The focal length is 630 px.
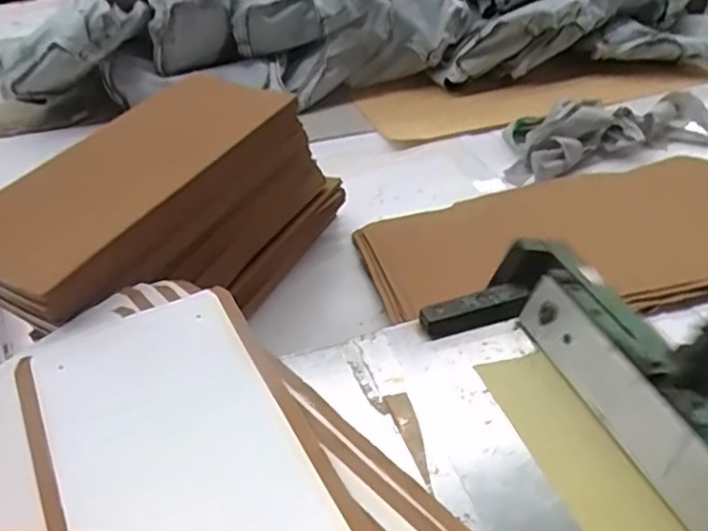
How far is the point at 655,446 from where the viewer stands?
13.12 inches

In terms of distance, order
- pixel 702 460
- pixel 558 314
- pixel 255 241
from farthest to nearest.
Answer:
pixel 255 241 → pixel 558 314 → pixel 702 460

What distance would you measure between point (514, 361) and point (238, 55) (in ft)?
2.281

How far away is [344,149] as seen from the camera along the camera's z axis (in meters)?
0.821

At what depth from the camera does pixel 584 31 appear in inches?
36.67

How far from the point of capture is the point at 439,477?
1.119 feet

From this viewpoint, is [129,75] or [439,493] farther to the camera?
[129,75]

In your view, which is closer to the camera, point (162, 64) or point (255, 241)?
point (255, 241)

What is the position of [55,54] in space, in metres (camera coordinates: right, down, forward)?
(-0.381, -0.269, 0.787)

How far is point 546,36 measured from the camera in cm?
91.4

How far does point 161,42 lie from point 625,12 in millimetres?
667

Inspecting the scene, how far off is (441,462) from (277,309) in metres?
0.318

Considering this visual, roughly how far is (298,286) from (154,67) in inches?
16.70

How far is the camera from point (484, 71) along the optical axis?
0.919 metres

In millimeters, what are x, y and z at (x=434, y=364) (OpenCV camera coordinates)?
(50, 62, 397)

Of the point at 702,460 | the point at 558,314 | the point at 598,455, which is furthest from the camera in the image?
the point at 558,314

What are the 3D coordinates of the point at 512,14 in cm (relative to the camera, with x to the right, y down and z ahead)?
(22.5, -35.7, 90.1)

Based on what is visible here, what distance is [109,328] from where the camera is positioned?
1.325ft

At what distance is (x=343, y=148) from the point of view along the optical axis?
82.1 cm

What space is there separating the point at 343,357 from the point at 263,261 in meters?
0.208

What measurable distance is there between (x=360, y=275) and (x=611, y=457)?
1.164 ft

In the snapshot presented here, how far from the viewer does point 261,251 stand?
22.81 inches
